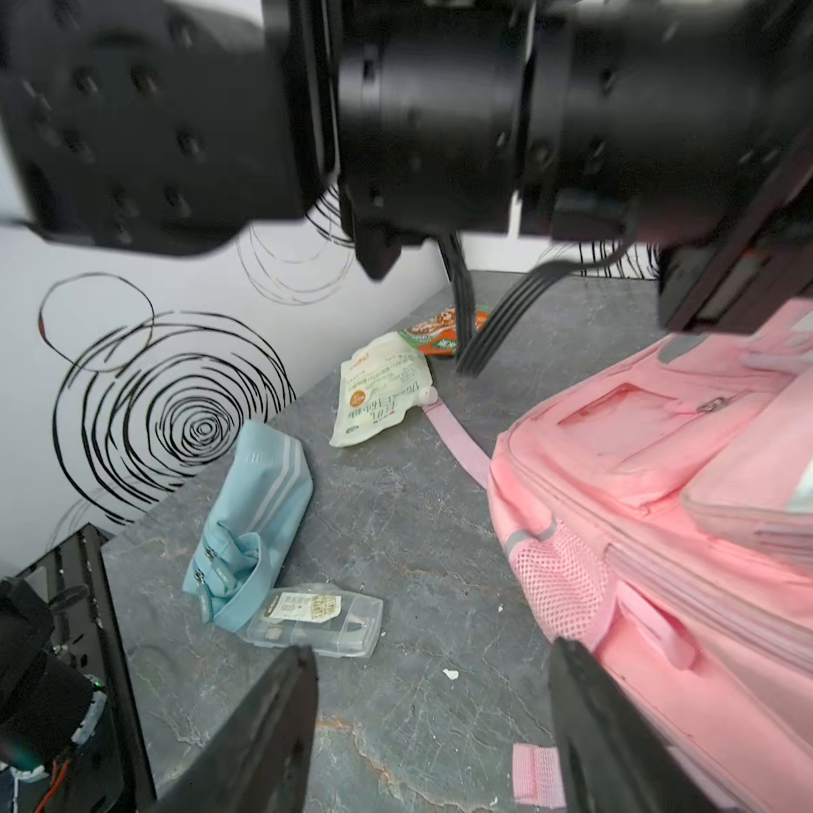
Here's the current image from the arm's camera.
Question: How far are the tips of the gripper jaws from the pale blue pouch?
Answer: 37.9 centimeters.

